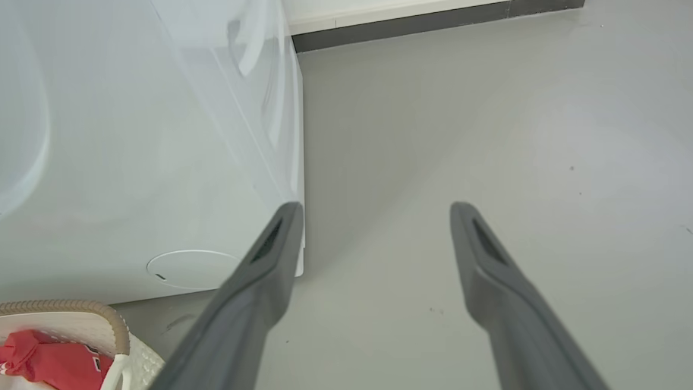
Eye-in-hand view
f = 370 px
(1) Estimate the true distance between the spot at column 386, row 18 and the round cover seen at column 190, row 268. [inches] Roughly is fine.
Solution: The direct distance between the spot at column 386, row 18 and the round cover seen at column 190, row 268 works out to 27 in.
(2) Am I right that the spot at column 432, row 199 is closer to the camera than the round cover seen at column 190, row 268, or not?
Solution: no
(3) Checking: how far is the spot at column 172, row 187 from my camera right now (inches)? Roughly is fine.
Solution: The camera depth at the spot at column 172, row 187 is 13 in.
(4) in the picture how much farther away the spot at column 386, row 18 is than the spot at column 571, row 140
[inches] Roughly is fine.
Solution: The extra depth of the spot at column 386, row 18 over the spot at column 571, row 140 is 9 in.
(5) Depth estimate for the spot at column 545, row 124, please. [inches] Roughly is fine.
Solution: In this image, the depth of the spot at column 545, row 124 is roughly 25 in.
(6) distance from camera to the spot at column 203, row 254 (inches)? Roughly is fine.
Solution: The distance between the lens and the spot at column 203, row 254 is 17 in.
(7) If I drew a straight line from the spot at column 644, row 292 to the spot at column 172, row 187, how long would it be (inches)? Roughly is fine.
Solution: A string stretched from the spot at column 644, row 292 to the spot at column 172, row 187 would measure 22 in.
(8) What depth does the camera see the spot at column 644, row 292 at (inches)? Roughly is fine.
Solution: The spot at column 644, row 292 lies at roughly 18 in from the camera.
